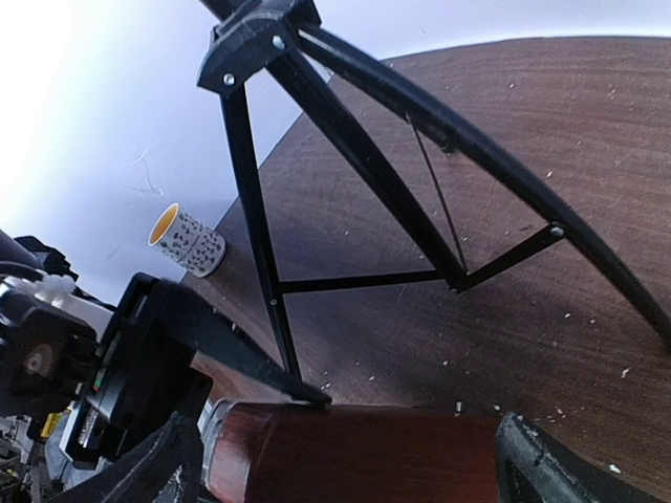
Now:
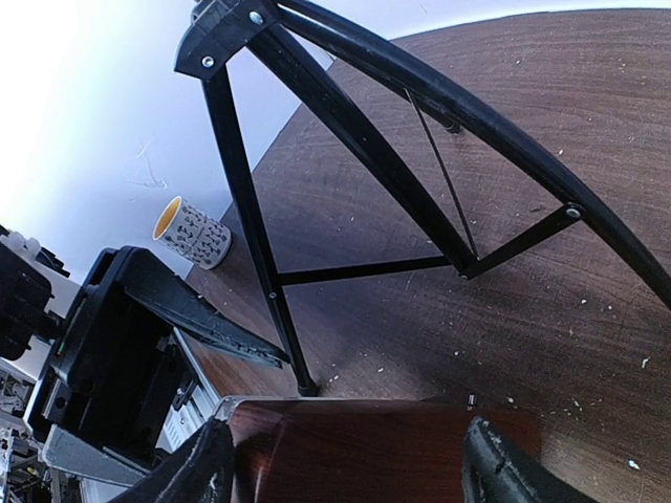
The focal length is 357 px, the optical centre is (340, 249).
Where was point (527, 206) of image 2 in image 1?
[516, 225]
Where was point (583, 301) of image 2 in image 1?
[567, 315]
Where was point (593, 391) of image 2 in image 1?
[576, 399]
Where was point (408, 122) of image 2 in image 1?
[403, 140]
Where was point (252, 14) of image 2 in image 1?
[274, 38]
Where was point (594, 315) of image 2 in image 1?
[578, 329]
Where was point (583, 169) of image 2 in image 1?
[570, 190]
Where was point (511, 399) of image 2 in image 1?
[497, 407]
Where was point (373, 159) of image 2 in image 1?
[375, 177]
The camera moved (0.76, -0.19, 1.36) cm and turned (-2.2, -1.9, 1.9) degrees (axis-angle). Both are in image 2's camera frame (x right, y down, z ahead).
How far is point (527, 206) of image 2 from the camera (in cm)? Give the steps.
Same point in image 1: (516, 225)
Lens distortion: too large to triangulate
Depth ≈ 28.7 cm
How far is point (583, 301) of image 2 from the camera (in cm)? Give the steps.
Same point in image 1: (567, 315)
Lens distortion: too large to triangulate
Depth ≈ 21.9 cm
